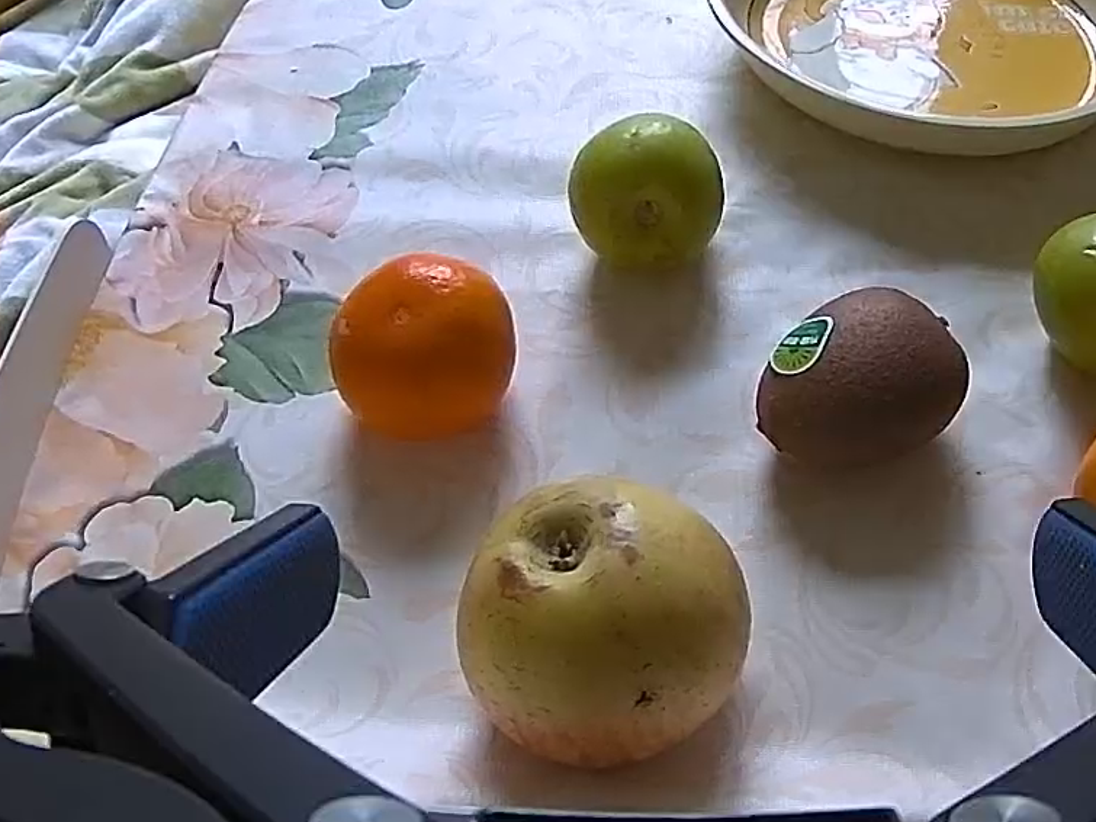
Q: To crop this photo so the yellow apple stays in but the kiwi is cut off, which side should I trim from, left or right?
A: Right.
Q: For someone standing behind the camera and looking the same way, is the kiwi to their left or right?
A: Right.
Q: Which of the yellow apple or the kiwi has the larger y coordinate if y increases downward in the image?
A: The yellow apple.
